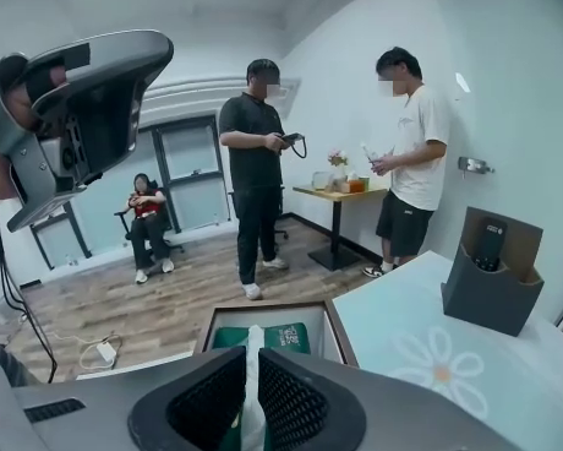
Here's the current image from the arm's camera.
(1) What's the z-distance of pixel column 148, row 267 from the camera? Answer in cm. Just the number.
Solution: 178.6
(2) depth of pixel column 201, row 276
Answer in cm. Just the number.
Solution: 173.0
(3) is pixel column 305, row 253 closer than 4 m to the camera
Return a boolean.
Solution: True
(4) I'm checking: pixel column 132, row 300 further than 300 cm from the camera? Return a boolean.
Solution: False
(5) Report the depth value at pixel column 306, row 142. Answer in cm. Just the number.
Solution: 246.4
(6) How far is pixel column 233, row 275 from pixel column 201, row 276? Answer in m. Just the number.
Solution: 0.344
